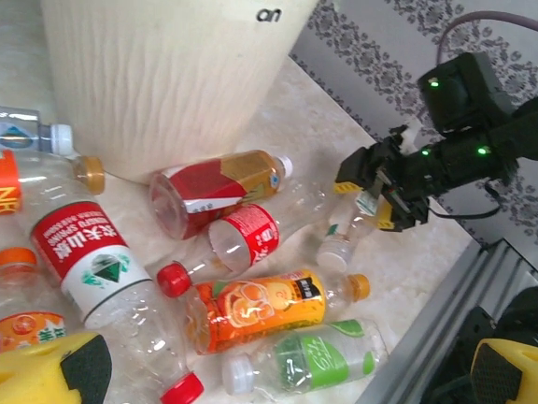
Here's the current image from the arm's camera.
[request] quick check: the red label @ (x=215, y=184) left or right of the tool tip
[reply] left
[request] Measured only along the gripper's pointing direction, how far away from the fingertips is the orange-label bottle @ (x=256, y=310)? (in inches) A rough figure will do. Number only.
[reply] 8
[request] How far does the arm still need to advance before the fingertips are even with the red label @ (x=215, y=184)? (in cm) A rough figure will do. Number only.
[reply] 29
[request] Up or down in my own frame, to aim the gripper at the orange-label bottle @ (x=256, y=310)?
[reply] down
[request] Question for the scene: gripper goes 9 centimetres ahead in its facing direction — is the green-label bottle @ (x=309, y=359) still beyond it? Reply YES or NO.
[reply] YES
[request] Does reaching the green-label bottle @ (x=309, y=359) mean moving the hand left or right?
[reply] right
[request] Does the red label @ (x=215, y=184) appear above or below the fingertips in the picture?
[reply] above
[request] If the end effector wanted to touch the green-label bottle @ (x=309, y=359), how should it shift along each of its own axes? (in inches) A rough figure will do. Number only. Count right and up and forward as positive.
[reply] [1, -7, 7]
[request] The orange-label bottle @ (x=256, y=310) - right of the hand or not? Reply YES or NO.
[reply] NO
